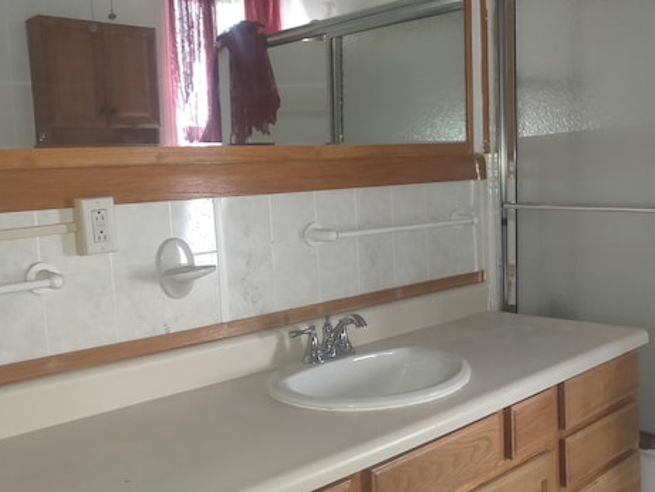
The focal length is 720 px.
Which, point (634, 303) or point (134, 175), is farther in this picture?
point (634, 303)

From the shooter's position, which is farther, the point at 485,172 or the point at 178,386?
the point at 485,172

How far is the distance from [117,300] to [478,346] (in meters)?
0.87

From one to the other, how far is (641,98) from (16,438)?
1.66 metres

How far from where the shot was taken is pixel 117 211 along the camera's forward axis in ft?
4.50

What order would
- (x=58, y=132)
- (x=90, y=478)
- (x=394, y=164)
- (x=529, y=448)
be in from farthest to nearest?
1. (x=394, y=164)
2. (x=529, y=448)
3. (x=58, y=132)
4. (x=90, y=478)

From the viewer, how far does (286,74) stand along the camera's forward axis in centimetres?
166

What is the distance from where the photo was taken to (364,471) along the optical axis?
117 centimetres

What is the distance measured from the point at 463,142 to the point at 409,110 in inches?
8.1

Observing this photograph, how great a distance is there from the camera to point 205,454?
1137mm

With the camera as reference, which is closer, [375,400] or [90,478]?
[90,478]

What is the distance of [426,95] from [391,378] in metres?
0.82

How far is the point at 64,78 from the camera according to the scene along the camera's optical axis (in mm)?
1292

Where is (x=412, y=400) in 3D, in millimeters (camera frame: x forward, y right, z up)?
(1326, 157, -285)

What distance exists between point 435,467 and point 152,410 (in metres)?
0.53

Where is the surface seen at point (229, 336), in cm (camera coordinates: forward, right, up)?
(156, -21, -20)

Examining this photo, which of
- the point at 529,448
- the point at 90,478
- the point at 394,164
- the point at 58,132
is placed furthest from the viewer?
the point at 394,164

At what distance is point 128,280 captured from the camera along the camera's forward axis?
140cm

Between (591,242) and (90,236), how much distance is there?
1.38 m

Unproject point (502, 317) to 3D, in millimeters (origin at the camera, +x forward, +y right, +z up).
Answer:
(2060, 500, -205)

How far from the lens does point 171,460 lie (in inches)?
44.0

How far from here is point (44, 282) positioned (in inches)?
49.3

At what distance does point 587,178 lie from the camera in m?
2.01
